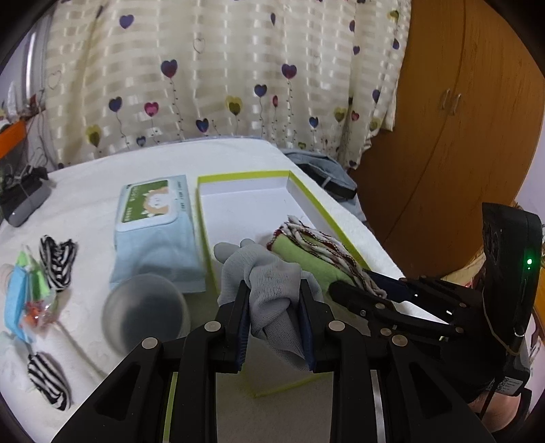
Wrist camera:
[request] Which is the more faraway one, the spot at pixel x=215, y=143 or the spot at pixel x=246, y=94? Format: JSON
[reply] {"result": "spot at pixel x=246, y=94"}
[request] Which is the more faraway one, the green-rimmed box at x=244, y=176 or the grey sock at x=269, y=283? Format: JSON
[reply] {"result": "green-rimmed box"}
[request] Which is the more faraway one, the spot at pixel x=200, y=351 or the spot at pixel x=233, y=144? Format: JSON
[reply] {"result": "spot at pixel x=233, y=144"}
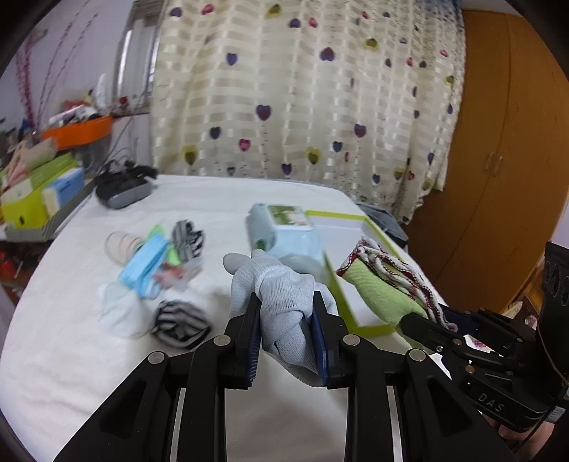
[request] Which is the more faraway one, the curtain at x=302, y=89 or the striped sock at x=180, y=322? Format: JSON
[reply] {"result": "curtain"}
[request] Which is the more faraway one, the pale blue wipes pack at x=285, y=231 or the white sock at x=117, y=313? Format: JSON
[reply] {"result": "pale blue wipes pack"}
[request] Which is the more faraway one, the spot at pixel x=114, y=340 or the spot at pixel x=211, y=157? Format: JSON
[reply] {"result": "spot at pixel x=211, y=157"}
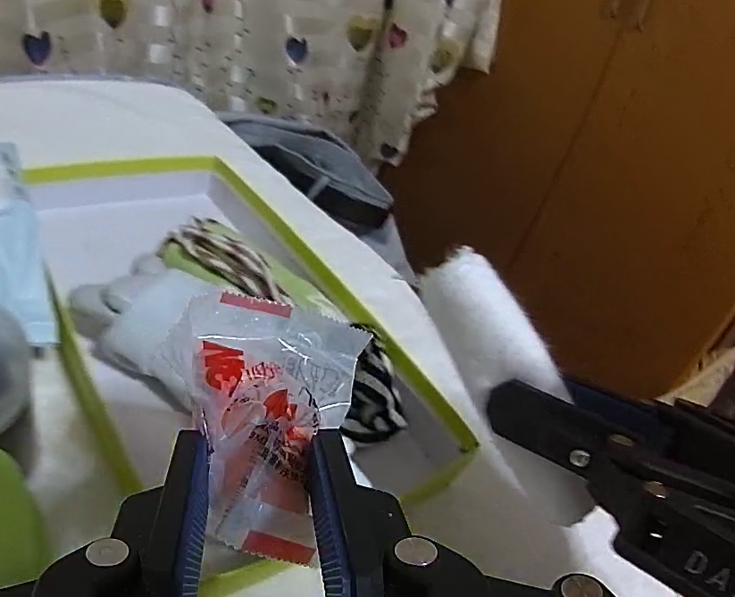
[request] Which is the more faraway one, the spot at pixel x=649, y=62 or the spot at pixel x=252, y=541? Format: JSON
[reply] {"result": "spot at pixel x=649, y=62"}
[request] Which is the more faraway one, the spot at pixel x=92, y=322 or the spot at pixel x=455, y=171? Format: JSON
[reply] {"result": "spot at pixel x=455, y=171"}
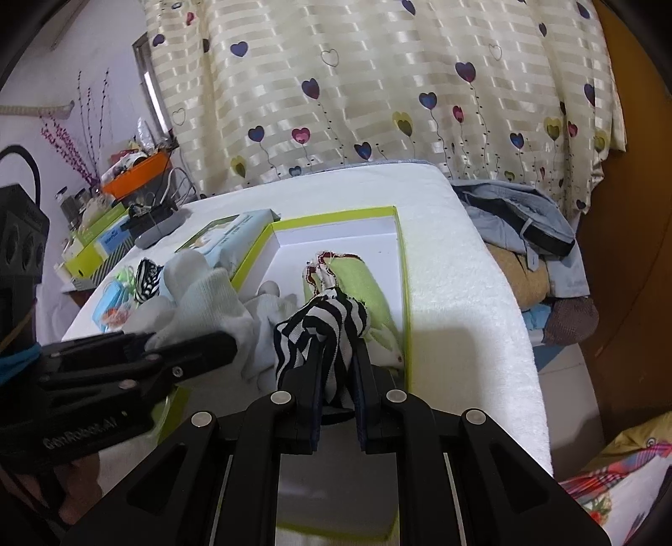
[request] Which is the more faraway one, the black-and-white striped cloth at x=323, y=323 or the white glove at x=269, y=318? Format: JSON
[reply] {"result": "white glove"}
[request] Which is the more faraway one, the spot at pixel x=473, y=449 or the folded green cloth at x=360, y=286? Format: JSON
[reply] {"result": "folded green cloth at x=360, y=286"}
